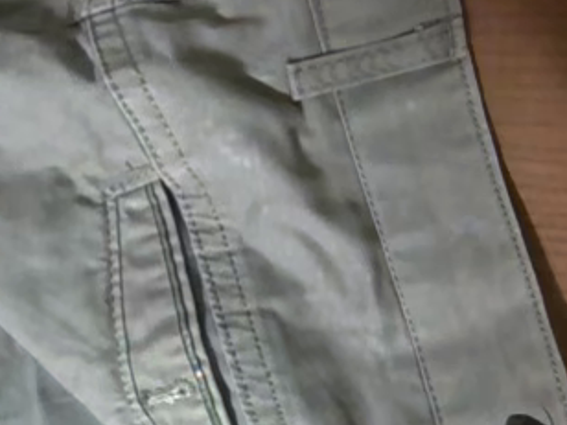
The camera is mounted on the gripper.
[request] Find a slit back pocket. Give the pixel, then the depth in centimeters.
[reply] (205, 372), 20.0 centimetres
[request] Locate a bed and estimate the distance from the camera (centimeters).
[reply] This image doesn't seem to have a bed in it.
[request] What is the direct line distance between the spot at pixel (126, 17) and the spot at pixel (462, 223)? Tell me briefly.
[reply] Approximately 12.4 centimetres.
